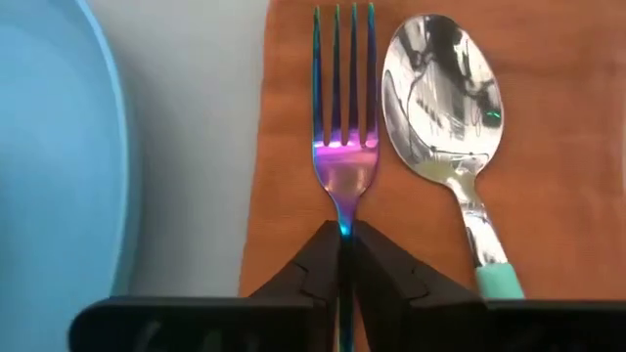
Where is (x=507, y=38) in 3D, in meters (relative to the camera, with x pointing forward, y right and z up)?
(0.113, 0.070, 0.051)

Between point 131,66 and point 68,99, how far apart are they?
29 mm

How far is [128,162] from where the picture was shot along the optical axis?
0.330 ft

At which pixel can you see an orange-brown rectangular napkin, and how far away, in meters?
(548, 147), 0.107 meters

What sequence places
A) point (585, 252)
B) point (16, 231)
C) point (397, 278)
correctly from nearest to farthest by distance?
point (397, 278)
point (585, 252)
point (16, 231)

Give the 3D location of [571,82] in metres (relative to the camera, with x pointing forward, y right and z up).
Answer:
(0.109, 0.089, 0.033)

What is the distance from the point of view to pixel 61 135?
0.132 m

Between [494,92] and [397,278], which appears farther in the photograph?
[494,92]

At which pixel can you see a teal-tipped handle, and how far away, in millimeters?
(500, 281), 98 millimeters

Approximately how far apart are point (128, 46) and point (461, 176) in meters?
0.152

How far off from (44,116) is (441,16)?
0.547ft

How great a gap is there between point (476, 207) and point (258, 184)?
0.075 m

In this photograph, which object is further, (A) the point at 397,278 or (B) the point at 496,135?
(B) the point at 496,135

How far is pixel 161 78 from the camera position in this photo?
139 mm

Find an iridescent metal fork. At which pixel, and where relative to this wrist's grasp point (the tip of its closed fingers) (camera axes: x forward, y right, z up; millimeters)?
(345, 171), offset (2, 1, 21)

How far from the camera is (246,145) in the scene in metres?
0.128

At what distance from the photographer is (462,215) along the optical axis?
4.16 inches

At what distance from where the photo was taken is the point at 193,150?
13.0 cm

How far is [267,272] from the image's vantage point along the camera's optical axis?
110 mm

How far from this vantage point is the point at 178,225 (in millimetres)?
124
